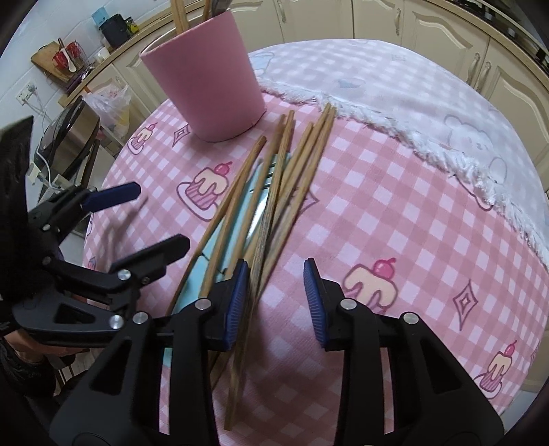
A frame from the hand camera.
Q: How far does the camera sit from the spot at (x=360, y=229)? I need it in cm. Roughly is fine. Format: JSON
A: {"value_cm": 13}
Q: Guess how far the pink cup is from the lens. I need it in cm. Roughly is fine. Format: JSON
A: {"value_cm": 13}
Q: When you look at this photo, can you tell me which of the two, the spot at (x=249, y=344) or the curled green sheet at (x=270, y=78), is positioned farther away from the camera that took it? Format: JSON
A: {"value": null}
Q: Is a white fringed cloth visible? Format: JSON
A: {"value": true}
Q: Quick one: the spot at (x=276, y=82) or the spot at (x=384, y=209), which is farther out from the camera? Format: JSON
A: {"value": "spot at (x=276, y=82)"}
